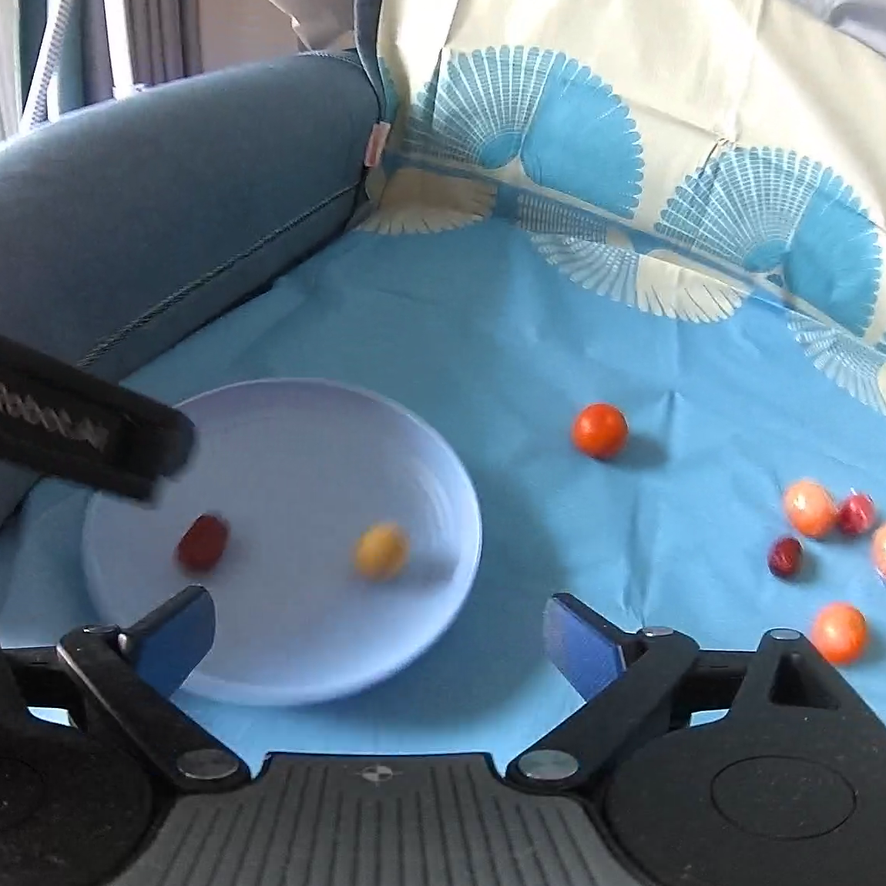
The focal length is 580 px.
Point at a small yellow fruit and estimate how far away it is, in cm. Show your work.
Location: (380, 552)
Edge pixels: (381, 523), (381, 580)
Span in the image = 580 - 523 = 57 px
Real span ≈ 2.8 cm
Distance = focal length × real span / span in the image = 580 × 2.8 / 57 = 28.5 cm
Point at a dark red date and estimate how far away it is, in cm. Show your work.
Location: (203, 542)
Edge pixels: (188, 574), (217, 516)
Span in the image = √((217 - 188)² + (574 - 516)²) = 65 px
Real span ≈ 3.2 cm
Distance = focal length × real span / span in the image = 580 × 3.2 / 65 = 28.6 cm
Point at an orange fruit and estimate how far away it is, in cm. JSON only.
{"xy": [599, 430], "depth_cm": 35.2}
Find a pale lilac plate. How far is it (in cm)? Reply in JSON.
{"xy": [309, 440], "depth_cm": 33.4}
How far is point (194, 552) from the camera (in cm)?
26.7
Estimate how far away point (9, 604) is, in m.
0.241
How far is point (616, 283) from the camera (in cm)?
51.2
